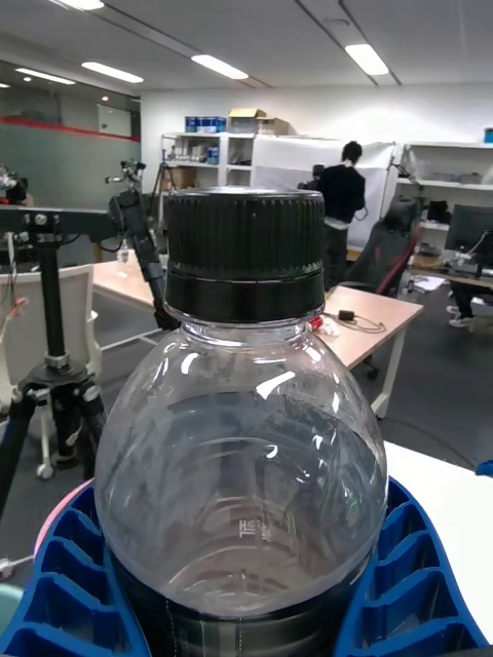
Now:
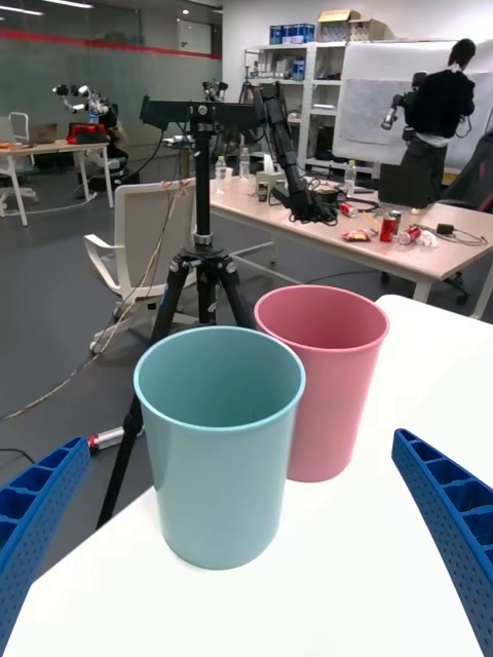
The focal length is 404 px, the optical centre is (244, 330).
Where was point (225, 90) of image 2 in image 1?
[143, 170]
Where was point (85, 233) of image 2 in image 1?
out of view
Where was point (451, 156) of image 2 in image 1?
[352, 236]
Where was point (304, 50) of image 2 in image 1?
[217, 139]
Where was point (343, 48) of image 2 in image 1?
[252, 140]
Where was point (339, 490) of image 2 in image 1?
out of view
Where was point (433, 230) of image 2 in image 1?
[335, 317]
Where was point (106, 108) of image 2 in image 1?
[14, 182]
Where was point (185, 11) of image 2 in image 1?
[104, 98]
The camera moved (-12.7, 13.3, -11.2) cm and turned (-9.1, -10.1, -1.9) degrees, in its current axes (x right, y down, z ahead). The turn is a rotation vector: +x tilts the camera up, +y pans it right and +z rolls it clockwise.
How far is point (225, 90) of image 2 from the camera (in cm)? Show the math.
In image 1: (143, 170)
Lens distortion: small
Corrected for the turn = (143, 170) rotated by (9.1, 10.1, 1.9) degrees = (218, 94)
Disparity in x = 218 - 225 = -7 px, too small to triangulate
Depth by eye ≈ 689.5 cm
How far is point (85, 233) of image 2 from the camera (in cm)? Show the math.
In image 1: out of view, so can't triangulate
Depth by eye ≈ 408.8 cm
